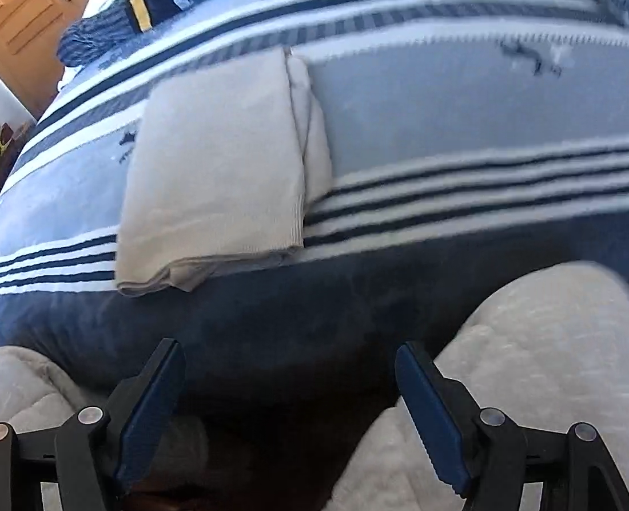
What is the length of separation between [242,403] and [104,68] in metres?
1.02

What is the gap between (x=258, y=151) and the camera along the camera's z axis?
335mm

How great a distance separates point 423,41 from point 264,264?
39.5cm

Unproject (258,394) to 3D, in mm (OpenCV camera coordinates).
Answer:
(-57, 146, 346)

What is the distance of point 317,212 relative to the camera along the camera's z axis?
32.3 centimetres

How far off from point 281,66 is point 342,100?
86 mm

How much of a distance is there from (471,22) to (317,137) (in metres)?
0.36

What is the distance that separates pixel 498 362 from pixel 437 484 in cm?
6.5

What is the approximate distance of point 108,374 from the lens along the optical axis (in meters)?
0.33

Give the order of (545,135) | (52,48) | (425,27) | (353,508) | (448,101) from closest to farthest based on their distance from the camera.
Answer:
1. (353,508)
2. (545,135)
3. (448,101)
4. (425,27)
5. (52,48)

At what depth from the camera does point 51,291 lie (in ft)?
1.20

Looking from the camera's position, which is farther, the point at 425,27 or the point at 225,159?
the point at 425,27

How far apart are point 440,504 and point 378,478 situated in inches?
1.65

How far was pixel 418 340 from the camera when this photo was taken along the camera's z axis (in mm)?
301

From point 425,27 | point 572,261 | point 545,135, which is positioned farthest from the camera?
point 425,27

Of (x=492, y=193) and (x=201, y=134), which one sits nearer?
(x=492, y=193)

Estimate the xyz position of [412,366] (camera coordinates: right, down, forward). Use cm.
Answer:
(3.0, 3.3, 10.0)

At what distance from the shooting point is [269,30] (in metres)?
0.56

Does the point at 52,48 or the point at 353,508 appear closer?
the point at 353,508

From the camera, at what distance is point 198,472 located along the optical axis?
489mm

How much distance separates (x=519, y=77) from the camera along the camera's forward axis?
346 millimetres

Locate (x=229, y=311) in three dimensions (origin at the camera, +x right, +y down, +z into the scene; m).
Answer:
(-0.076, 0.050, 0.308)

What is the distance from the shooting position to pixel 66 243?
407mm
